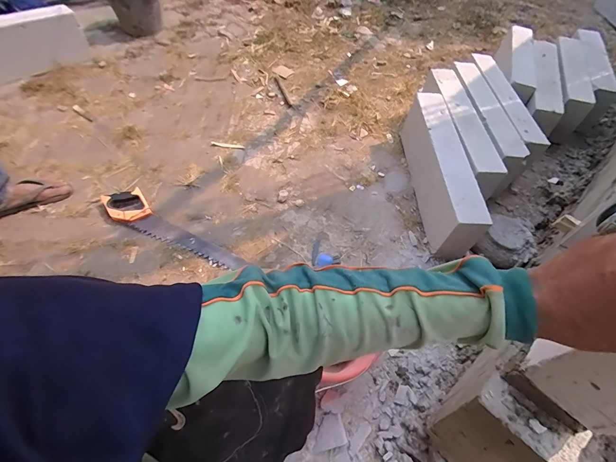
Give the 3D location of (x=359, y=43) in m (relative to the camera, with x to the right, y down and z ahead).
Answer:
(0.304, -1.099, 1.880)

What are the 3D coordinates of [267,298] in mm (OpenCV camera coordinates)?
(-37, 63, 297)

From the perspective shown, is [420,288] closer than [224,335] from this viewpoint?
No

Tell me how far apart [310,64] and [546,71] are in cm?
106.9

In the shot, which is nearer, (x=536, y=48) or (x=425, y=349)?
(x=425, y=349)

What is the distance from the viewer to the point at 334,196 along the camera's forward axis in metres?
1.128

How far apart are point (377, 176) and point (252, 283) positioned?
3.292ft

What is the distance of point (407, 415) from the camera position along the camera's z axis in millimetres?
721

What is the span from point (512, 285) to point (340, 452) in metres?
0.596

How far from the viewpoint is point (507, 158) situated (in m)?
1.040

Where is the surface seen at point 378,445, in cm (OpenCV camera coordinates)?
(15.4, 46.5, 69.5)

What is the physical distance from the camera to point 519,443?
1.346ft

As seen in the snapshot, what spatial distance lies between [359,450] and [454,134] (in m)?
0.958

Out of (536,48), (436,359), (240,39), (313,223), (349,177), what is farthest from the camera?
(240,39)

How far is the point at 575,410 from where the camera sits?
1.239ft

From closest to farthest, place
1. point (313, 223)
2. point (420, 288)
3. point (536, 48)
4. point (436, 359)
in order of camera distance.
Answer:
point (420, 288) → point (436, 359) → point (313, 223) → point (536, 48)

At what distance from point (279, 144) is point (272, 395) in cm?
102.0

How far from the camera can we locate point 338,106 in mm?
1471

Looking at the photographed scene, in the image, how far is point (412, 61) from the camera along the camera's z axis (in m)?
1.742

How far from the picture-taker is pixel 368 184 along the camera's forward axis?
3.879ft

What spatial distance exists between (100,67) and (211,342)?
1.538m

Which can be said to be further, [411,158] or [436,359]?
[411,158]

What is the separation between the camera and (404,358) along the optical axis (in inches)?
32.15
